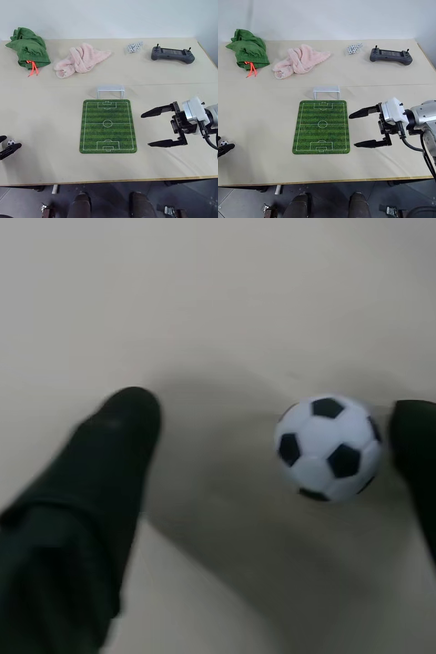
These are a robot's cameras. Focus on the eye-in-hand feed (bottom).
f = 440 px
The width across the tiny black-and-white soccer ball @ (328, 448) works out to 1.9 centimeters.
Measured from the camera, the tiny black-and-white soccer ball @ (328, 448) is 8.2 centimeters away.
